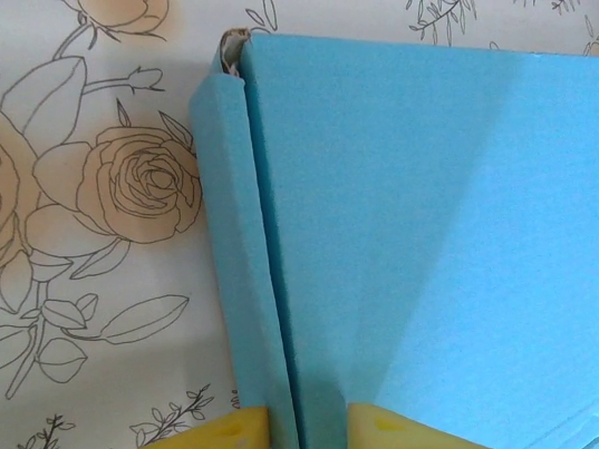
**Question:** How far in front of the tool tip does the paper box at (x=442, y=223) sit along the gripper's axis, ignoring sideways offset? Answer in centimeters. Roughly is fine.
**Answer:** About 3 cm.

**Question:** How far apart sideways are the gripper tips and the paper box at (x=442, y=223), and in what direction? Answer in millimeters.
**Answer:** 34 mm right.

